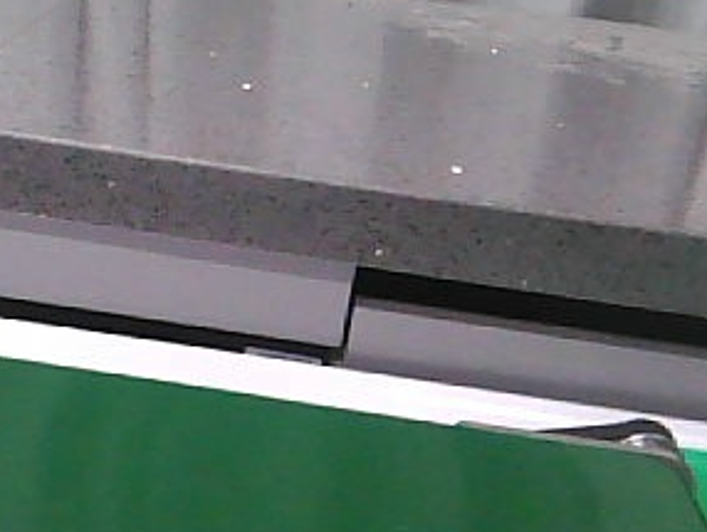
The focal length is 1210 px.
Estimate how far the green conveyor belt at (x=38, y=501) lies from pixel (x=478, y=176) in the physical scene. Approx. 33.4 centimeters.
camera to the green conveyor belt at (x=38, y=501) longer than camera to pixel (x=698, y=520)? Write 1 for yes and 0 for no. 0
Which is at a greater distance from the camera, pixel (x=201, y=431) or pixel (x=478, y=176)? Pixel (x=478, y=176).
Of pixel (x=241, y=501) and pixel (x=436, y=369), which one is farther from the camera? Pixel (x=436, y=369).
Camera distance of pixel (x=139, y=510)? Approx. 33.5 centimeters.
Compute the depth of pixel (x=473, y=525) in camera coordinates. Approx. 36.0 centimeters.
